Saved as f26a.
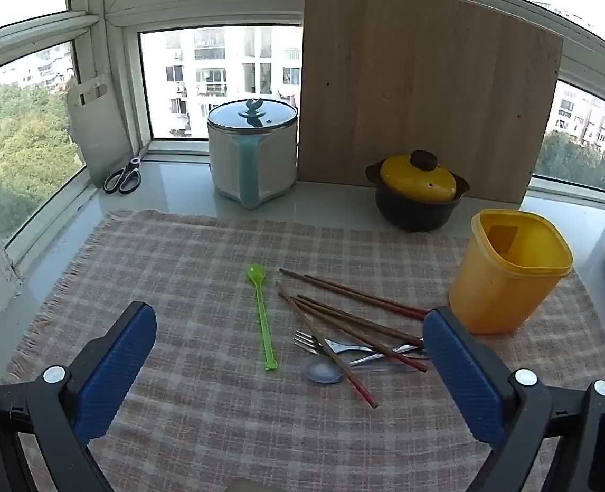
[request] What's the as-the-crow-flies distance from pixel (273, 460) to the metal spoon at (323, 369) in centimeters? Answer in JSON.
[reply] {"result_cm": 12.3}
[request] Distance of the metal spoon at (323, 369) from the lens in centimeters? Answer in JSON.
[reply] {"result_cm": 36.3}
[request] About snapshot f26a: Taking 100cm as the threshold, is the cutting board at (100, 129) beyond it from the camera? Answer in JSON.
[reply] {"result": false}
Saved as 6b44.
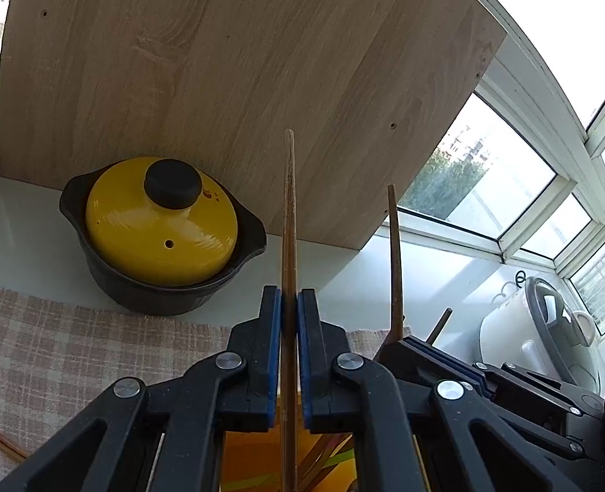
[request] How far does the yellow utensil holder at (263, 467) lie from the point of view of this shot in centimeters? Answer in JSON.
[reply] {"result_cm": 23.2}
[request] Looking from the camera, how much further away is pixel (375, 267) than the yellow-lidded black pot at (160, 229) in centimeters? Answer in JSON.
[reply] {"result_cm": 28.6}
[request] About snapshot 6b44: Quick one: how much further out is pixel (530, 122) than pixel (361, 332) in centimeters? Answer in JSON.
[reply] {"result_cm": 6.5}
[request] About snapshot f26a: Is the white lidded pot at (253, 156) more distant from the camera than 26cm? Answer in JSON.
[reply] {"result": true}
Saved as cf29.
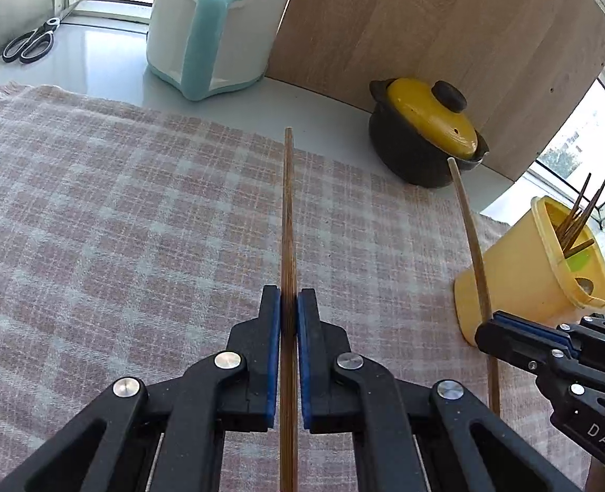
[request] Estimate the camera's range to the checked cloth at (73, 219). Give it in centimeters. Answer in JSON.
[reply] {"result_cm": 22.0}
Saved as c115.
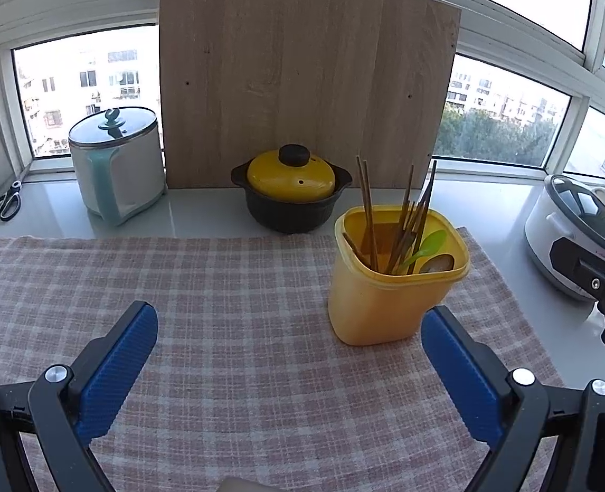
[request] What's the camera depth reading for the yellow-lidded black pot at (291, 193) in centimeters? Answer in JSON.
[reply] {"result_cm": 48.0}
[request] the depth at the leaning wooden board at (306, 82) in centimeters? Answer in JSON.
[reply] {"result_cm": 51.5}
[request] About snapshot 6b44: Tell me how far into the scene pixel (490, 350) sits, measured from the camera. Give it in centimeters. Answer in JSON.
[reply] {"result_cm": 43.5}
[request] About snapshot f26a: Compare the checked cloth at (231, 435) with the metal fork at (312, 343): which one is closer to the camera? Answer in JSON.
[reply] {"result": "checked cloth"}
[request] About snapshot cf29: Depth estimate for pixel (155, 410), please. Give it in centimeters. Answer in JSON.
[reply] {"result_cm": 6.6}
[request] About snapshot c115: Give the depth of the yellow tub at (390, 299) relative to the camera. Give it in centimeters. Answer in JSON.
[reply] {"result_cm": 31.2}
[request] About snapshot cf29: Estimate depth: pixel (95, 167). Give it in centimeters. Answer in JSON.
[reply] {"result_cm": 25.1}
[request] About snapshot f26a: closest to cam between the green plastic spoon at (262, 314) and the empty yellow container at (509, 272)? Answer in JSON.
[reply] {"result": "empty yellow container"}
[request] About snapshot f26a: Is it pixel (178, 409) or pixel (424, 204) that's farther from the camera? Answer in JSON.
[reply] {"result": "pixel (424, 204)"}
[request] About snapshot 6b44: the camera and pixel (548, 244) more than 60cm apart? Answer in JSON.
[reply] {"result": true}
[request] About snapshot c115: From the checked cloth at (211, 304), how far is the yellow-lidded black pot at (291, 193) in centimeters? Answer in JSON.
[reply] {"result_cm": 19.9}
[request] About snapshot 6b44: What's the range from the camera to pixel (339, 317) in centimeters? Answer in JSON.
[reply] {"result_cm": 41.3}
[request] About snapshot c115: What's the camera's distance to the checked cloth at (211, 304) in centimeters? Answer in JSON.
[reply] {"result_cm": 41.1}
